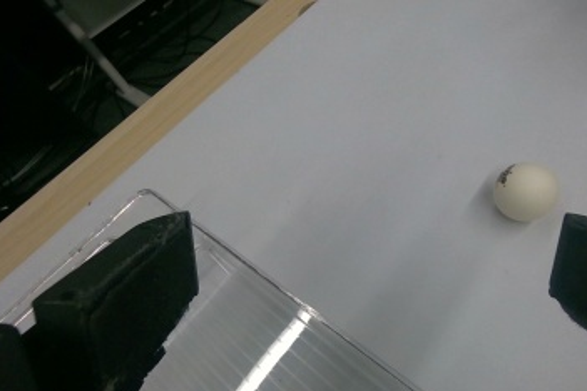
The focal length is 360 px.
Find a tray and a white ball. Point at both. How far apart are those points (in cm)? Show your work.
Tray: at (253, 346), depth ≈ 24.3 cm
White ball: at (527, 182), depth ≈ 23.1 cm
Gap in the image plane ≈ 20.9 cm
Depth gap = 24.3 − 23.1 = 1.2 cm
Distance = √(gap in the image plane² + depth gap²) = √(20.9² + 1.2²) = 20.9 cm
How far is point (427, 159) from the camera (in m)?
0.299
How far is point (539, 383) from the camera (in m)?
0.205
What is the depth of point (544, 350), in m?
0.214
